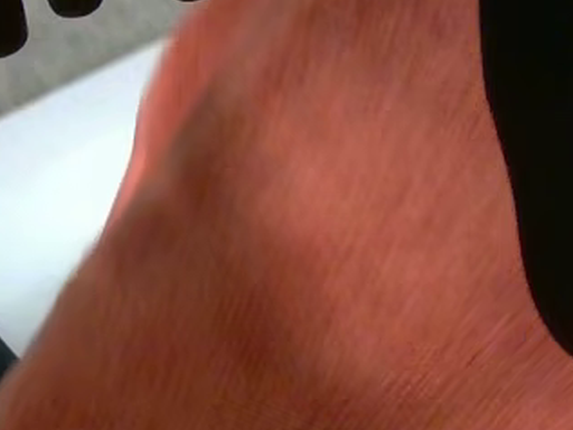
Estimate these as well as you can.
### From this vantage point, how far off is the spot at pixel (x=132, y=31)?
Roughly 65.4 centimeters from the viewpoint.

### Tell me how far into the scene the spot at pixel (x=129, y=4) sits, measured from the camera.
Around 64.6 centimeters.

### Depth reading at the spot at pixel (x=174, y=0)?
The depth is 67.4 centimeters.

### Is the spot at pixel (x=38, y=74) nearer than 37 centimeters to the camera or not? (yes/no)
No

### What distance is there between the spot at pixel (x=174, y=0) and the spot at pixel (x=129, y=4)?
Roughly 4.8 centimeters.

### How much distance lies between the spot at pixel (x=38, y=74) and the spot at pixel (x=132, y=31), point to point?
I get 10.0 centimeters.

